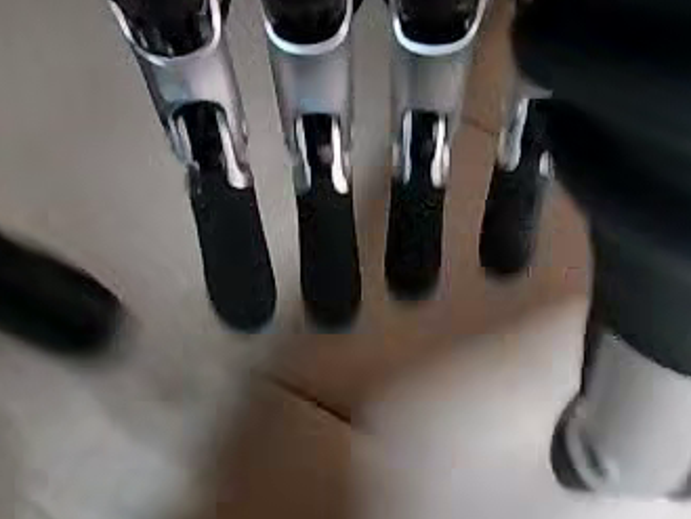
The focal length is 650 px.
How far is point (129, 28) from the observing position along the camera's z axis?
0.398 ft

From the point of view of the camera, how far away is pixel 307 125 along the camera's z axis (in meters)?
0.150

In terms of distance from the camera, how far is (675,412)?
0.184 metres

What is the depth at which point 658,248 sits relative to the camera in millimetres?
129

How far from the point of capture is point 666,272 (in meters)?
0.138

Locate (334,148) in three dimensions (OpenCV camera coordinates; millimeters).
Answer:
(-3, -25, 155)

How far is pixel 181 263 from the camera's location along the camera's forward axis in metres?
0.655

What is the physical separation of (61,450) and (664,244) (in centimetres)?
57.5

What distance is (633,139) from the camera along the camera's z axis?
11.9 centimetres

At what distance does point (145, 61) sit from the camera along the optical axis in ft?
0.422

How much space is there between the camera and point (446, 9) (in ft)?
0.457

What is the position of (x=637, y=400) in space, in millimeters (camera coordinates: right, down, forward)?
(84, 41, 187)

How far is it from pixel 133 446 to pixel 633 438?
49.3 cm

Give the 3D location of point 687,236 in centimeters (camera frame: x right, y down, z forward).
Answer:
(6.3, -0.4, 12.5)

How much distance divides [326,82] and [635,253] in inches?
2.88
